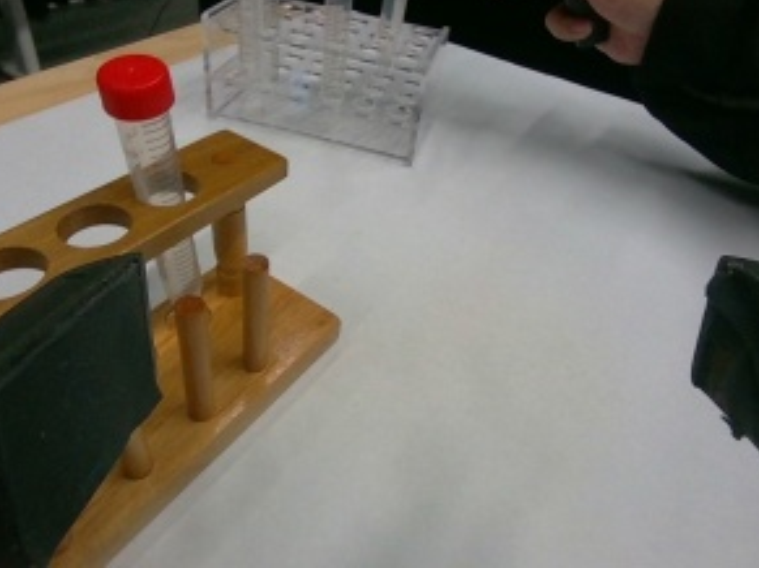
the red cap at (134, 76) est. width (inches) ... 0.8
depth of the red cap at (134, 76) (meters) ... 0.164
